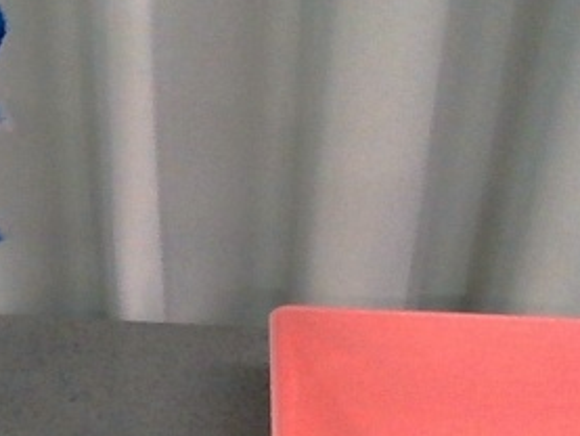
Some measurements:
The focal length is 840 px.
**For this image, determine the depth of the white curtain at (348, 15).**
Around 0.585 m.

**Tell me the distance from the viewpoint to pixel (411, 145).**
It's about 0.618 m away.

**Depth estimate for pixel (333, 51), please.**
0.598 m from the camera.

